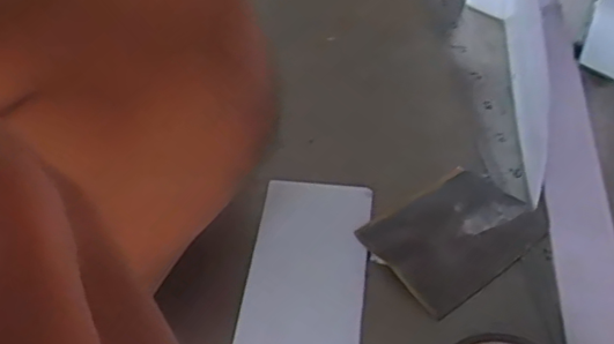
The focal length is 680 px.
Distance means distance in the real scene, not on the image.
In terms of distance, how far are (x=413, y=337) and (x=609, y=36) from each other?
205 mm

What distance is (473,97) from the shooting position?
37.1 cm

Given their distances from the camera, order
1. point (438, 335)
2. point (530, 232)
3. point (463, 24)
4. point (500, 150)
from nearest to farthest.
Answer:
point (438, 335) → point (530, 232) → point (500, 150) → point (463, 24)

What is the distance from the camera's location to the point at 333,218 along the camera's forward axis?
1.037 feet

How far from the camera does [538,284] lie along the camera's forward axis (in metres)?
0.29

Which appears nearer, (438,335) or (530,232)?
(438,335)

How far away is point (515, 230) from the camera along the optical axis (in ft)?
0.99

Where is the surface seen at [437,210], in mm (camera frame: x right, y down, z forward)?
(60, 18, 311)

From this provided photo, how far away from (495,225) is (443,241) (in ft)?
0.09

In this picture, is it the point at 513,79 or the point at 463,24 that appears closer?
the point at 513,79

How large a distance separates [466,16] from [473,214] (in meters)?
0.17

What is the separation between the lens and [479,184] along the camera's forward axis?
32.5cm

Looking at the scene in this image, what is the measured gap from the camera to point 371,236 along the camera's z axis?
0.30 m

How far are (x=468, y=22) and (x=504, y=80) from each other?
0.183ft

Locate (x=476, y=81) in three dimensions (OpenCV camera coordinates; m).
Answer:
(0.095, -0.051, 0.380)

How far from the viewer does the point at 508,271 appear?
294 millimetres

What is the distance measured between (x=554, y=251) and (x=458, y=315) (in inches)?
2.26

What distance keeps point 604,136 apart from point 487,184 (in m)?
0.08

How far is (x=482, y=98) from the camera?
0.37 meters

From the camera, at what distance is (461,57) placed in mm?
402

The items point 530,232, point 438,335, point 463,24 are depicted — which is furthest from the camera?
point 463,24

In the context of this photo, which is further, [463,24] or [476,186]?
[463,24]

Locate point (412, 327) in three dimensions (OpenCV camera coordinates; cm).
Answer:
(4.3, 6.4, 27.9)
